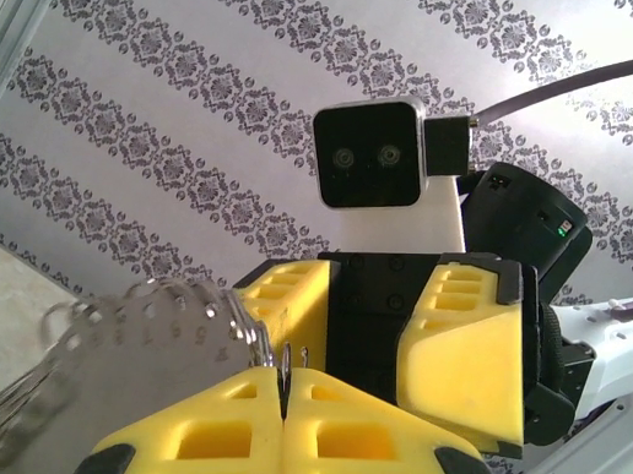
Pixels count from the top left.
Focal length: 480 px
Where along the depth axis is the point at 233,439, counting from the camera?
About 73 mm.
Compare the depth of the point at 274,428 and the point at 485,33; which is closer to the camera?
The point at 274,428.
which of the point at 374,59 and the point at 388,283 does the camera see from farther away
The point at 374,59.
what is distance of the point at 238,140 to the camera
About 676 mm.
